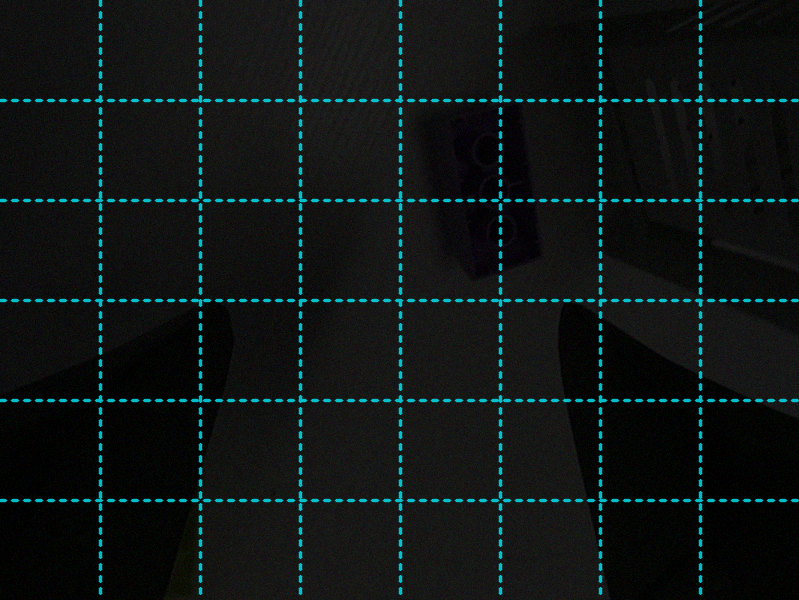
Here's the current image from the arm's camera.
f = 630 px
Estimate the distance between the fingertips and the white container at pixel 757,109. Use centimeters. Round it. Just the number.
12
